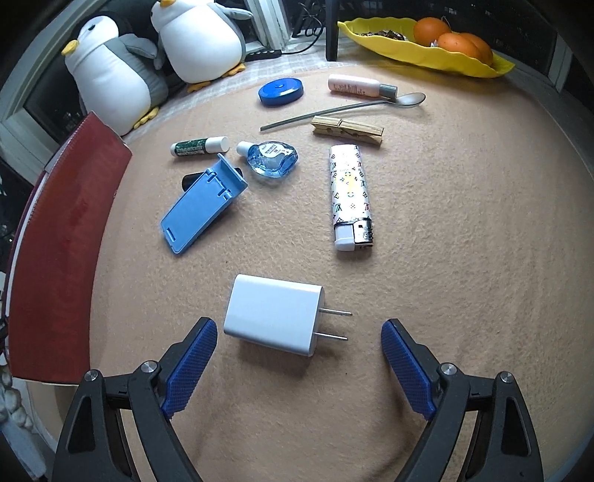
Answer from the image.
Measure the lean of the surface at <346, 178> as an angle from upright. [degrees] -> 88
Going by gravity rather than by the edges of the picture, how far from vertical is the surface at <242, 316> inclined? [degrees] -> 89
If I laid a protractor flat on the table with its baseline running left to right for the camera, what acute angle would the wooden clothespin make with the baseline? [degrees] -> 25
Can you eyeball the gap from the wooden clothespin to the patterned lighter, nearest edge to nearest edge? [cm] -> 1.6
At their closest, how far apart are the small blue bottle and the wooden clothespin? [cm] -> 3.5
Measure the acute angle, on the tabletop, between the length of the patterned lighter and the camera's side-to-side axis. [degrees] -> 88
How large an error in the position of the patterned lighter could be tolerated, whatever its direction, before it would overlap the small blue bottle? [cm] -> 2.3
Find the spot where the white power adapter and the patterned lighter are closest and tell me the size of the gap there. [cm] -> 2.8
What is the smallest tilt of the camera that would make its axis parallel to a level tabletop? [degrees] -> 63
